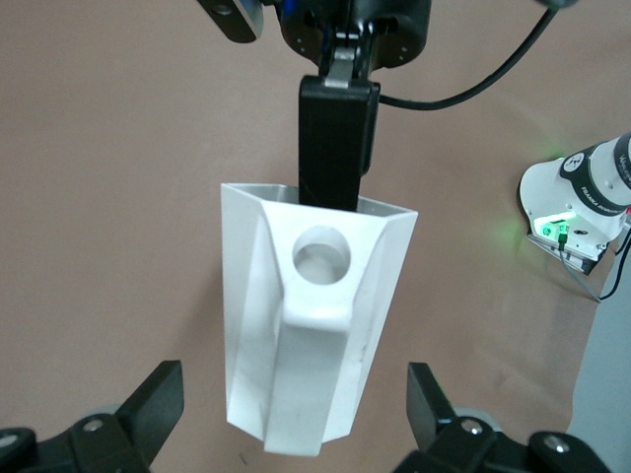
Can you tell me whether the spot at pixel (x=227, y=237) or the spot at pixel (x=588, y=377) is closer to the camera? the spot at pixel (x=227, y=237)
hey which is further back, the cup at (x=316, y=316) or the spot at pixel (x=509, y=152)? the spot at pixel (x=509, y=152)
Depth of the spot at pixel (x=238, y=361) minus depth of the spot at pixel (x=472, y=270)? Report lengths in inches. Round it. -19 in
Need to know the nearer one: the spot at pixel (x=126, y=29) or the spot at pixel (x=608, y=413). the spot at pixel (x=126, y=29)
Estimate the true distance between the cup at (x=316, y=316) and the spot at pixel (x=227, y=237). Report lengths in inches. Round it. 3 in
